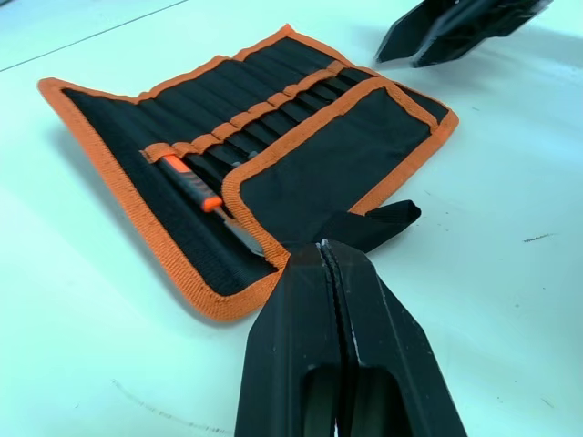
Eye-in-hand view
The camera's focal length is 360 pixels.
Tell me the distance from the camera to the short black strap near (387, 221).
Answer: around 16.9 centimeters
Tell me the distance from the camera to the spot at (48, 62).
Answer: around 25.0 centimeters
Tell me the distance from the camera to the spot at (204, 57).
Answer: around 26.0 centimeters
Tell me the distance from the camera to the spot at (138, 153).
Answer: around 18.5 centimeters
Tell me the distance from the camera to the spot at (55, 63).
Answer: around 24.9 centimeters
